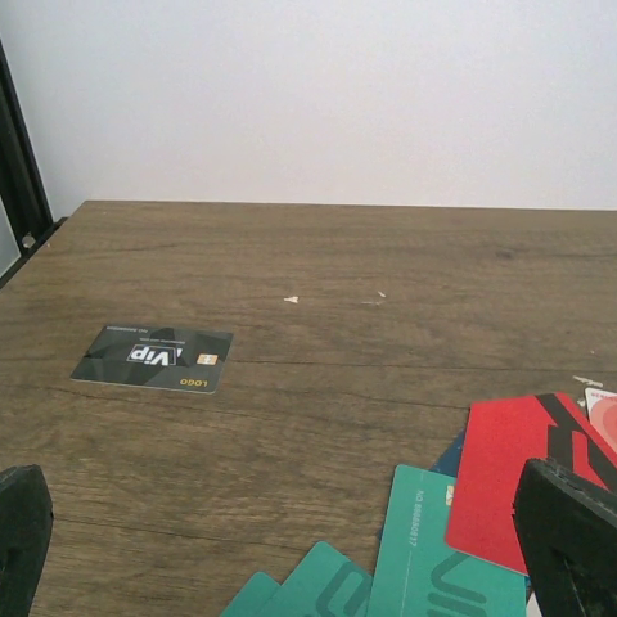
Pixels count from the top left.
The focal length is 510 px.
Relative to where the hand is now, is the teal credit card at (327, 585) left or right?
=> right
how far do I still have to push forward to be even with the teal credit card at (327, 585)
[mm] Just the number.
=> 57
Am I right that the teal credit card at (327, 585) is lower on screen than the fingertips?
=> yes
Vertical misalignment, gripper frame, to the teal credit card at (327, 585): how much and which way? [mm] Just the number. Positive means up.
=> -102
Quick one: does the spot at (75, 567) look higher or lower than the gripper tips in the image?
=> lower
